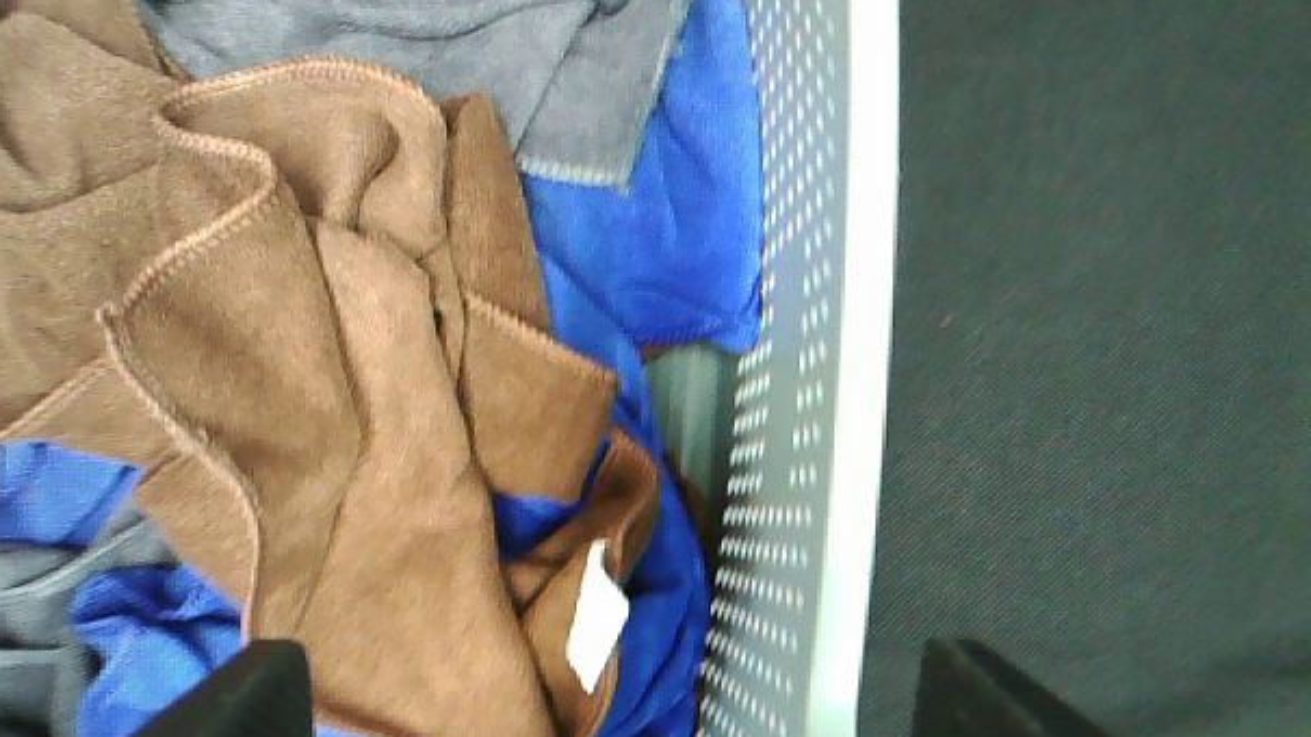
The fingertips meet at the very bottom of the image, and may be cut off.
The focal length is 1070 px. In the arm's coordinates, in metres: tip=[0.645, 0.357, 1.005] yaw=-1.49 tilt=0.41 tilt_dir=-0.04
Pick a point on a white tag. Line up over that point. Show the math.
White tag: pixel (601, 612)
Going straight down, the gripper lands at: (566, 574)
Offset right in the image ≈ 0.009 m
Offset up in the image ≈ -0.009 m
Image right, in the arm's axes = (cos(yaw), sin(yaw)) = (cos(-1.49), sin(-1.49)) = (0.081, -0.997)
Image up, in the arm's axes = (-sin(yaw), cos(yaw)) = (0.997, 0.081)
Move = offset right · image right + offset up · image up = 0.009 · (0.081, -0.997) + (-0.009) · (0.997, 0.081) = (-0.008, -0.010) m
Target = tip + move = (0.645, 0.357) + (-0.008, -0.010) = (0.637, 0.347) m
Distance to move = √((-0.008)² + (-0.010)²) = 0.013 m
Lined up before moving (within 0.02 m)? 0.013 < 0.02, so yes
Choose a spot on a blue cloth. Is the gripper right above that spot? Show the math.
Blue cloth: pixel (657, 254)
Going straight down, the gripper lands at: (566, 574)
Offset right in the image ≈ 0.029 m
Offset up in the image ≈ 0.101 m
Image right, in the arm's axes = (cos(yaw), sin(yaw)) = (cos(-1.49), sin(-1.49)) = (0.081, -0.997)
Image up, in the arm's axes = (-sin(yaw), cos(yaw)) = (0.997, 0.081)
Move = offset right · image right + offset up · image up = 0.029 · (0.081, -0.997) + 0.101 · (0.997, 0.081) = (0.103, -0.021) m
Target = tip + move = (0.645, 0.357) + (0.103, -0.021) = (0.748, 0.336) m
Distance to move = √(0.103² + (-0.021)²) = 0.105 m
Lined up (within 0.02 m)? 0.105 ≥ 0.02, so no
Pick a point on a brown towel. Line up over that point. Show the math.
Brown towel: pixel (254, 287)
Going straight down, the gripper lands at: (566, 574)
Offset right in the image ≈ -0.077 m
Offset up in the image ≈ 0.071 m
Image right, in the arm's axes = (cos(yaw), sin(yaw)) = (cos(-1.49), sin(-1.49)) = (0.081, -0.997)
Image up, in the arm's axes = (-sin(yaw), cos(yaw)) = (0.997, 0.081)
Move = offset right · image right + offset up · image up = -0.077 · (0.081, -0.997) + 0.071 · (0.997, 0.081) = (0.065, 0.083) m
Target = tip + move = (0.645, 0.357) + (0.065, 0.083) = (0.710, 0.440) m
Distance to move = √(0.065² + 0.083²) = 0.105 m
Lined up before moving (within 0.02 m)? 0.105 ≥ 0.02, so no
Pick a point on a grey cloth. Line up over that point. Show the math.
Grey cloth: pixel (7, 668)
Going straight down, the gripper lands at: (566, 574)
Offset right in the image ≈ -0.160 m
Offset up in the image ≈ -0.030 m
Image right, in the arm's axes = (cos(yaw), sin(yaw)) = (cos(-1.49), sin(-1.49)) = (0.081, -0.997)
Image up, in the arm's axes = (-sin(yaw), cos(yaw)) = (0.997, 0.081)
Move = offset right · image right + offset up · image up = -0.160 · (0.081, -0.997) + (-0.030) · (0.997, 0.081) = (-0.043, 0.157) m
Target = tip + move = (0.645, 0.357) + (-0.043, 0.157) = (0.602, 0.514) m
Distance to move = √((-0.043)² + 0.157²) = 0.163 m
Lined up before moving (within 0.02 m)? 0.163 ≥ 0.02, so no
